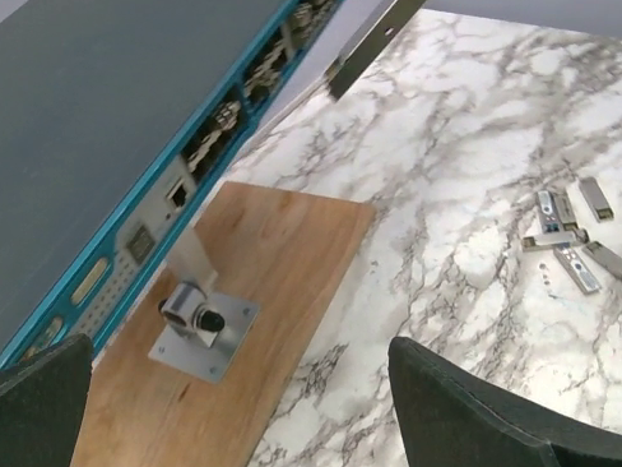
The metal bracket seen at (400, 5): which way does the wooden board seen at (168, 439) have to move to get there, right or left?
right
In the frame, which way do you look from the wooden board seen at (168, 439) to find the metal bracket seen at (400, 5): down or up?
up
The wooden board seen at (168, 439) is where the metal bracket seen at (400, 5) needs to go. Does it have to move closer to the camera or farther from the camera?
farther
